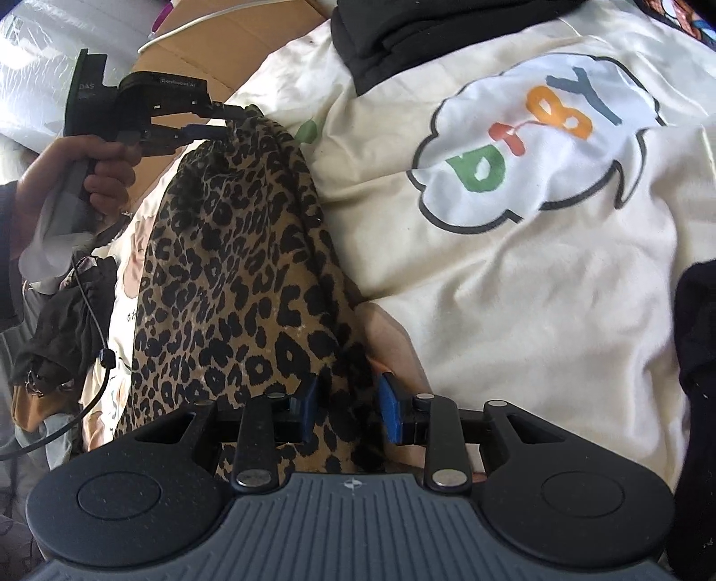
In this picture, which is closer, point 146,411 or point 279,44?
point 146,411

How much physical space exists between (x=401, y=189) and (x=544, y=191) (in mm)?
86

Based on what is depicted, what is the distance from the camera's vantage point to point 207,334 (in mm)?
241

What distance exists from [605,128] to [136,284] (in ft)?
1.963

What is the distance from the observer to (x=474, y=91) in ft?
0.551

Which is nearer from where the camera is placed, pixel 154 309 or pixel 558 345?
pixel 558 345

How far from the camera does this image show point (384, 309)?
17.3cm

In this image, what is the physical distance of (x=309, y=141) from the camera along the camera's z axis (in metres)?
0.255

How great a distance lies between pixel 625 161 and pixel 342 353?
0.173 m

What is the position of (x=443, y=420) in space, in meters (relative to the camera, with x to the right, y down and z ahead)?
(0.022, 0.030, 0.081)

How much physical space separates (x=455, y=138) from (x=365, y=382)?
0.148m

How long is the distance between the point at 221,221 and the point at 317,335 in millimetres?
178

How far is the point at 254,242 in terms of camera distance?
0.771 ft

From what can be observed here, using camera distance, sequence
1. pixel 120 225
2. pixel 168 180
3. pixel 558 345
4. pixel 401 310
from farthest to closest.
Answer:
pixel 120 225 > pixel 168 180 > pixel 401 310 > pixel 558 345

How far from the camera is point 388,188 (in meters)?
0.196

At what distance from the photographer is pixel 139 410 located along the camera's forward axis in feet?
0.949

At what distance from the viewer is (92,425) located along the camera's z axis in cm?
45.0

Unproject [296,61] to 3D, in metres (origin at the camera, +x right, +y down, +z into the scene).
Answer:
(-0.079, -0.313, 0.342)

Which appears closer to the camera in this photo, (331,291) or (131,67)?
(331,291)

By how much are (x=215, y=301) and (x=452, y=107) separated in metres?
0.222

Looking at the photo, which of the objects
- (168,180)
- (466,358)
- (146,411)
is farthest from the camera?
(168,180)

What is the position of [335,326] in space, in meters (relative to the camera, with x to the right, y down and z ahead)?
(-0.012, 0.012, 0.177)

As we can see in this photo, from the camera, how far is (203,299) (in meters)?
0.263
